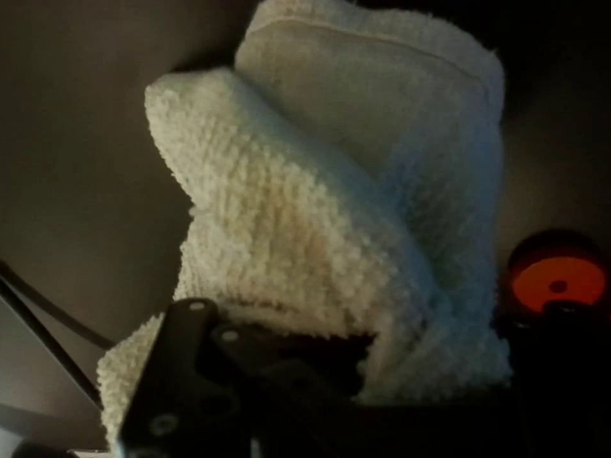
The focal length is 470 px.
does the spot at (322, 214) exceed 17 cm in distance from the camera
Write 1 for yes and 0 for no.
0
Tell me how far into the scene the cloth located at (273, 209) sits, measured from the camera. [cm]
Relative to the camera, the cloth located at (273, 209) sits at a depth of 12.0 cm.
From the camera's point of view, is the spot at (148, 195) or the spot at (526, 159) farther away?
In terms of distance to the camera, between the spot at (526, 159) and the spot at (148, 195) the larger belongs to the spot at (148, 195).
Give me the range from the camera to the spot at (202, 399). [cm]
From where the picture was taken, the spot at (202, 399) is about 8.7 cm away.
